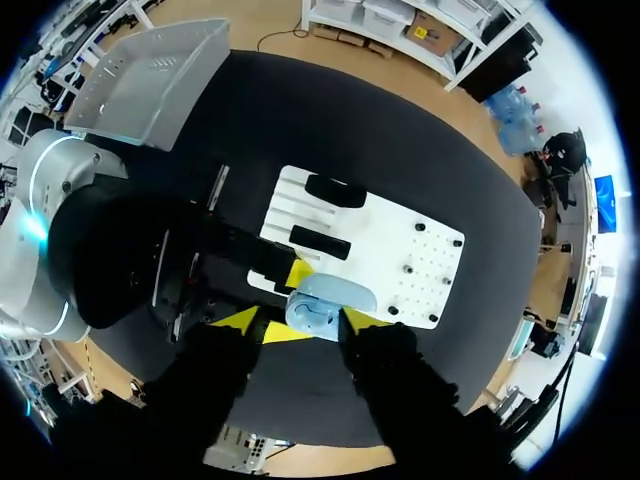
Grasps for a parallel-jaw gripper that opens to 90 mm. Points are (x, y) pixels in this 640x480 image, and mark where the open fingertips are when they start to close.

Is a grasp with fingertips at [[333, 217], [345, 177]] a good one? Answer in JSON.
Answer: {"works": true}

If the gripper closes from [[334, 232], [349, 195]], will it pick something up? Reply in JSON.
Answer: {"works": false, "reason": "finger_hits_object"}

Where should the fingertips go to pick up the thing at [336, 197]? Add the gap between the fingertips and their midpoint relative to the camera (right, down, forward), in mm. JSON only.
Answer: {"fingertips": [[326, 213], [337, 176]], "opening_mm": 48, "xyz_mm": [30, -47, 250]}

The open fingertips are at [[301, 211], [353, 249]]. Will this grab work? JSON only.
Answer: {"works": false, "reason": "slips"}

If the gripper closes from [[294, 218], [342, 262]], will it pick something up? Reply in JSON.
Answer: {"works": true}

